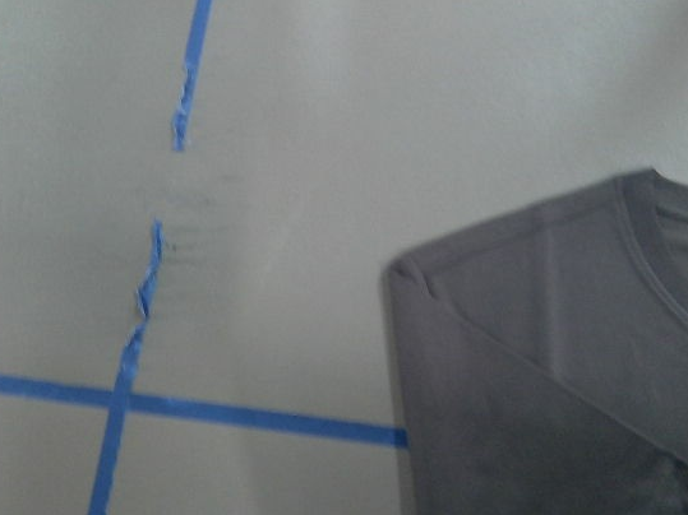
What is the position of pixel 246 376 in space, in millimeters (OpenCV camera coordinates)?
(-52, 64, 316)

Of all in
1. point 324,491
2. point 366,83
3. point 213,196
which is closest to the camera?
point 324,491

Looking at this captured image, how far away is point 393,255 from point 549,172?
108mm

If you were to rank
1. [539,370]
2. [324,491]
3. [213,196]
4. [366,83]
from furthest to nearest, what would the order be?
[366,83] → [213,196] → [539,370] → [324,491]

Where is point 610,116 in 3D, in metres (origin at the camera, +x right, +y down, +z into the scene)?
(0.164, -0.087, 0.371)

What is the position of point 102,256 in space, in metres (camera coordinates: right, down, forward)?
(-0.136, 0.000, 0.331)

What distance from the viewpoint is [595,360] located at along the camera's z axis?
325 mm

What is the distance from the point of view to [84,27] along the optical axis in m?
0.373

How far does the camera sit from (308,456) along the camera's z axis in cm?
30.5

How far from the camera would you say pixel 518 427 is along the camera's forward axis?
31.3cm

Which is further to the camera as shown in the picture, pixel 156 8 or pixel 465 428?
pixel 156 8

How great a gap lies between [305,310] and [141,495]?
12.7 cm

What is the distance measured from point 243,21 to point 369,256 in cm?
17.3

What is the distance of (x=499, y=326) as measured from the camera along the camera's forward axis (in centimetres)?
32.8

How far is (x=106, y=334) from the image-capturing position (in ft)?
1.045

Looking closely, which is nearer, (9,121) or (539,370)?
(539,370)

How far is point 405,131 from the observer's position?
362 millimetres

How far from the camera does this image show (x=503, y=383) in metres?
0.319

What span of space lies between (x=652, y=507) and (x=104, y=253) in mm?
324

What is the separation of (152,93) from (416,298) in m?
0.201

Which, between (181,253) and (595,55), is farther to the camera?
(595,55)

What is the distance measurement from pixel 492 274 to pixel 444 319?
0.126 ft

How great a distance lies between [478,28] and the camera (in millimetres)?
386
